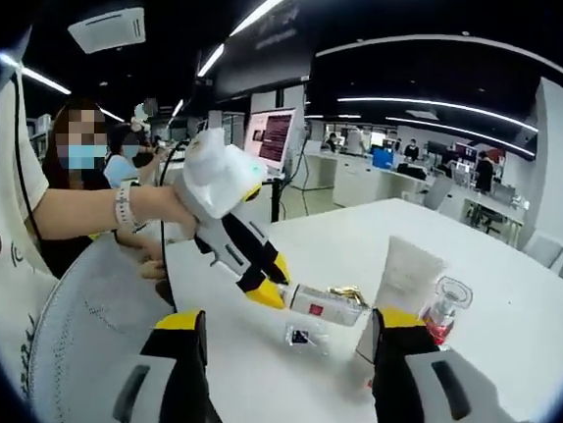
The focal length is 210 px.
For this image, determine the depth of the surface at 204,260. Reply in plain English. In this image, the depth of the surface at 204,260 is roughly 0.437 m.
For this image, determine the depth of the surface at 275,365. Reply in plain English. In this image, the depth of the surface at 275,365 is roughly 0.213 m.
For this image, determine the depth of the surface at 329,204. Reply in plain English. In this image, the depth of the surface at 329,204 is roughly 3.160 m.
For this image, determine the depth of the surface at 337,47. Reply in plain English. In this image, the depth of the surface at 337,47 is roughly 2.511 m.
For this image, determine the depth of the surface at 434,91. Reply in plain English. In this image, the depth of the surface at 434,91 is roughly 2.884 m.
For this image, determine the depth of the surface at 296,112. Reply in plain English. In this image, the depth of the surface at 296,112 is roughly 0.635 m.
